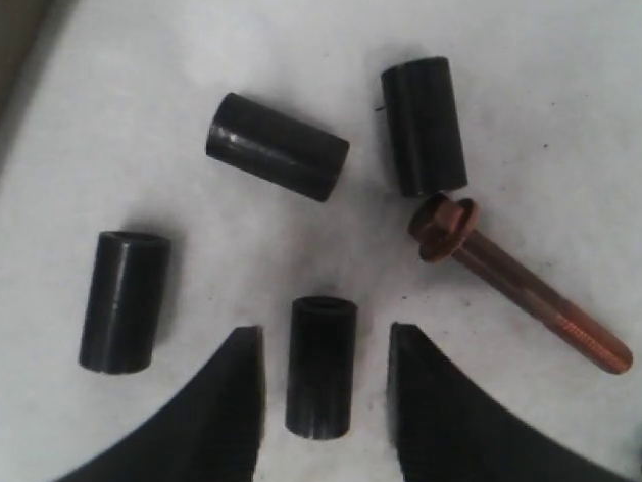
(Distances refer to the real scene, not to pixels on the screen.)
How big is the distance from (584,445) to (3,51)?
188 mm

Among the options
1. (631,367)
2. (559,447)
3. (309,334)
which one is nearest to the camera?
(559,447)

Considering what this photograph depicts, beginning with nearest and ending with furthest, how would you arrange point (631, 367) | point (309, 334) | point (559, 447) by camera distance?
point (559, 447) < point (309, 334) < point (631, 367)

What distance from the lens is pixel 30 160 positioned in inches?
5.04

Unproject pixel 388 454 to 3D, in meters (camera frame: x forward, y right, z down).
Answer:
(0.146, 0.019, 0.060)

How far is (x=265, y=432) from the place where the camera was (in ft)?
0.47

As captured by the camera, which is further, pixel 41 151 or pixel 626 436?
pixel 626 436

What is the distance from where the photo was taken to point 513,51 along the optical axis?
0.439 ft

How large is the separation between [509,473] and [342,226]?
0.08 m

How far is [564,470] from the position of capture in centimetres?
6.4

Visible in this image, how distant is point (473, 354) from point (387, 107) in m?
0.07

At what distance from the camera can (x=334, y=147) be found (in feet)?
0.39

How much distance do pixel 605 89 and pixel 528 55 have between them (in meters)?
0.02

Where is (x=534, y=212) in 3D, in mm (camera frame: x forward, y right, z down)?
(140, 59, -8)

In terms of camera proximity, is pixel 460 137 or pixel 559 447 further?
pixel 460 137

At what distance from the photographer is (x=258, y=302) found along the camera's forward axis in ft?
0.45

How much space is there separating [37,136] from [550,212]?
0.14 m

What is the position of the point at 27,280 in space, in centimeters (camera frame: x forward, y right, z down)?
(13.2, -7.6, 1.0)

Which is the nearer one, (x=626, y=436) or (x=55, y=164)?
(x=55, y=164)

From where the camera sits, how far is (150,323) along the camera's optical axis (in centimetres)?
12.7

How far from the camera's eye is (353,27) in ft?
0.43

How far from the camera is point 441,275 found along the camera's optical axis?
0.14m

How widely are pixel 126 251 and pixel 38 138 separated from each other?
0.128ft
